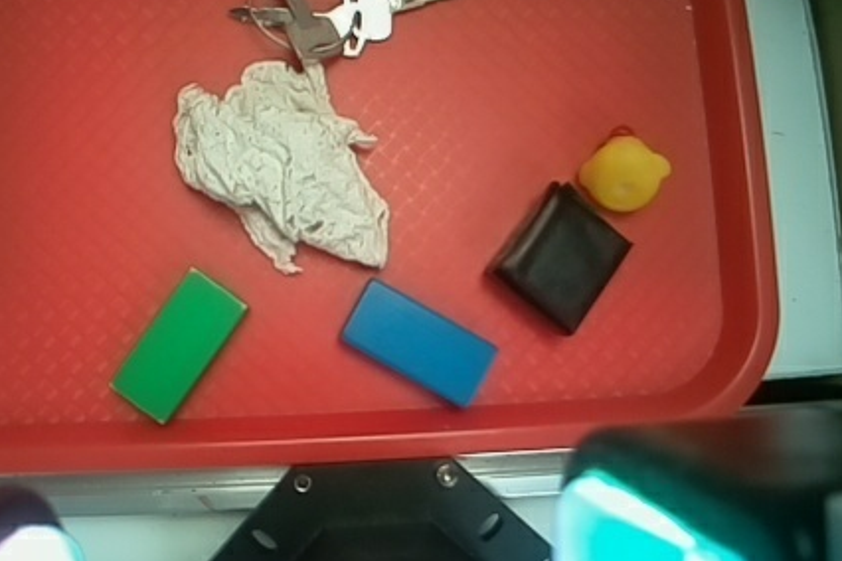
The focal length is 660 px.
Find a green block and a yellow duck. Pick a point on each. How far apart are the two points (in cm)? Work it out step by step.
Green block: at (178, 346), depth ~ 27.1 cm
Yellow duck: at (625, 174), depth ~ 27.6 cm
Gap in the image plane ~ 20.3 cm
Depth gap = 27.6 - 27.1 = 0.5 cm
Straight-line distance = sqrt(gap in the image plane**2 + depth gap**2) = sqrt(20.3**2 + 0.5**2) = 20.3 cm
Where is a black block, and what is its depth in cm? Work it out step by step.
Position in the image: (560, 255)
Opposite edges: (528, 303), (598, 213)
Size in pixels = sqrt((598 - 528)**2 + (303 - 213)**2) = 114 px
Physical size ~ 4.9 cm
Depth = focal length * physical size / size in pixels = 660 * 4.9 / 114 = 28.4 cm
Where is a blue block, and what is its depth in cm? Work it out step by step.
Position in the image: (416, 340)
Opposite edges: (354, 307), (483, 380)
Size in pixels = sqrt((483 - 354)**2 + (380 - 307)**2) = 148 px
Physical size ~ 6.2 cm
Depth = focal length * physical size / size in pixels = 660 * 6.2 / 148 = 27.6 cm
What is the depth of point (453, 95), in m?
0.295
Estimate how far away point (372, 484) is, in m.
0.266
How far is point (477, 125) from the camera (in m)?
0.294
